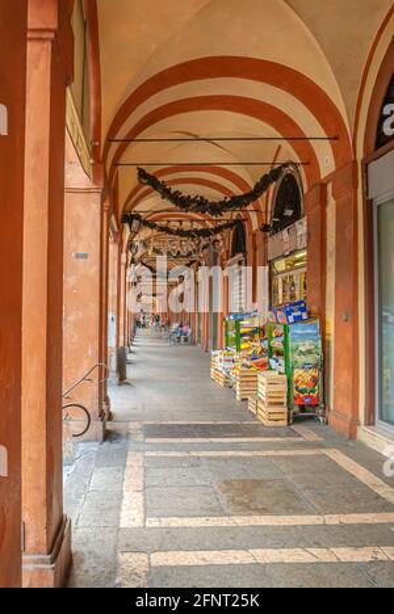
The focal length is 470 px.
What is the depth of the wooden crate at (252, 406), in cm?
733.2
